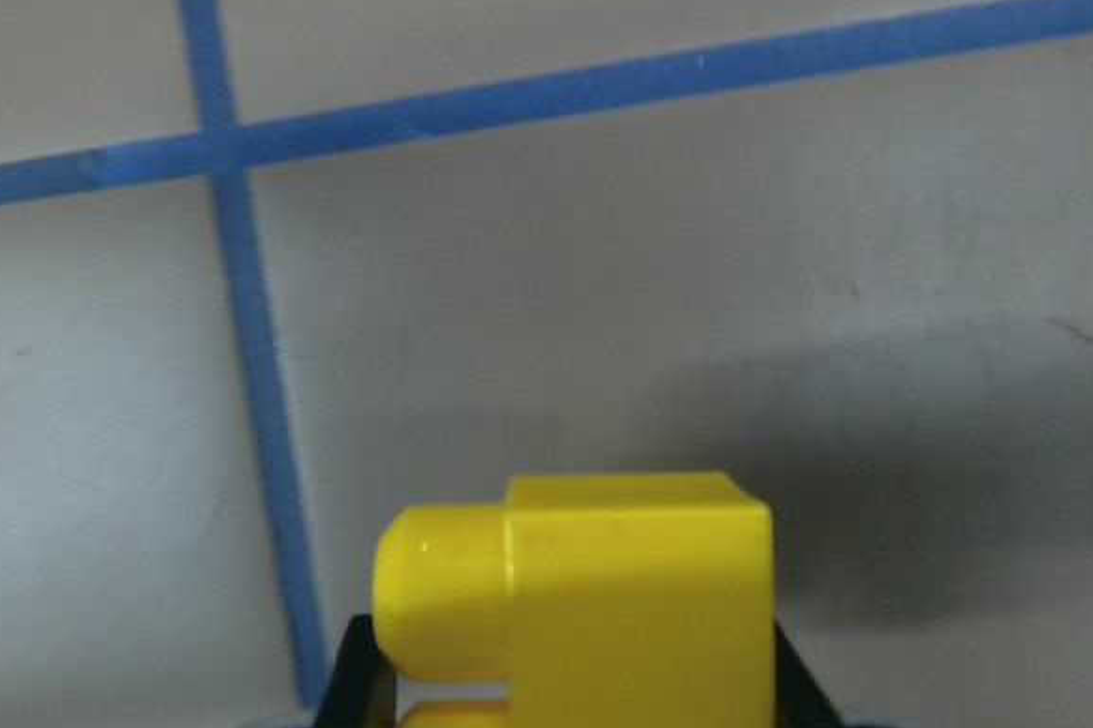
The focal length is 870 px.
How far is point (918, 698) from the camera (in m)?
0.208
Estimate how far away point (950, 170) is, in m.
0.197
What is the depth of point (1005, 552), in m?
0.203
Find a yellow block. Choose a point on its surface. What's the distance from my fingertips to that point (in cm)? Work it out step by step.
Where the fingertips would meet: at (570, 655), depth ≈ 16.0 cm
Yellow block: at (614, 595), depth ≈ 12.9 cm
Forward = object depth − fingertip depth = 12.9 − 16.0 = -3.1 cm
Right of the fingertips ≈ 0.4 cm
Down from the fingertips ≈ -2.0 cm
Total distance = √(forward² + right² + down²) = √((-3.1)² + 0.4² + (-2.0)²) = 3.7 cm
